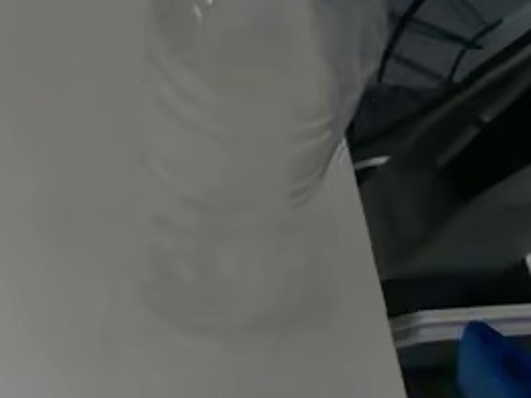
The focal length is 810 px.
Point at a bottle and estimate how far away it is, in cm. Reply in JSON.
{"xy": [257, 54], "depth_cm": 19.2}
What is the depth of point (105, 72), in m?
0.394
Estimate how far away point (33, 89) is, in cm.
38.4
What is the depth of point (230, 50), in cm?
19.2
